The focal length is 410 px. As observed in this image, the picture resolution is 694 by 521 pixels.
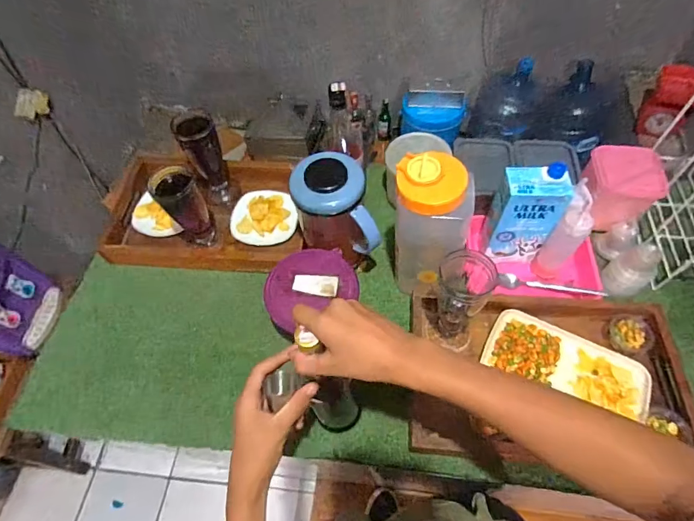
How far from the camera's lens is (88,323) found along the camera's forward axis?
0.751 m

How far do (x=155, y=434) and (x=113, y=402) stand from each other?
0.316ft

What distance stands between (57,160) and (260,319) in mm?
1630

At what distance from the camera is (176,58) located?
2.015 meters

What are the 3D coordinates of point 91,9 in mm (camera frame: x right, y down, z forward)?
(-1105, -1084, 1752)

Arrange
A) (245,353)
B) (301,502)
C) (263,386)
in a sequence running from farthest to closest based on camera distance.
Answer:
(301,502) > (245,353) > (263,386)

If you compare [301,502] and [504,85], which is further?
[504,85]

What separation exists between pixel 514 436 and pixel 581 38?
183.3 cm

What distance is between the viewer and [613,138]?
172.3cm

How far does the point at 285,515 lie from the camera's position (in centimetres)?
142.9

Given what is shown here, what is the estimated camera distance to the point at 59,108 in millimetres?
1763

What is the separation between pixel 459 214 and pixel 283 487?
132.3cm

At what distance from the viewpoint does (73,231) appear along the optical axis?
190.4cm

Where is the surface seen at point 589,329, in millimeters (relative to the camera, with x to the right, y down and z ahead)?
(423, 120, 707)

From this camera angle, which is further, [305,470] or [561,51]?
[561,51]

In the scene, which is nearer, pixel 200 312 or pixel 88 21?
pixel 200 312

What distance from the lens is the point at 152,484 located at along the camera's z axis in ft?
5.105

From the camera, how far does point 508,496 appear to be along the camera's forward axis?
1.268 m

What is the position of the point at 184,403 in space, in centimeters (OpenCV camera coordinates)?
(-27.1, 23.7, 67.7)

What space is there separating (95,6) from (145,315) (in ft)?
5.616

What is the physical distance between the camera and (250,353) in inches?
28.02

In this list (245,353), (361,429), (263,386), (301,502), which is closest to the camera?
(263,386)

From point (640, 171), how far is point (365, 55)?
145.2cm
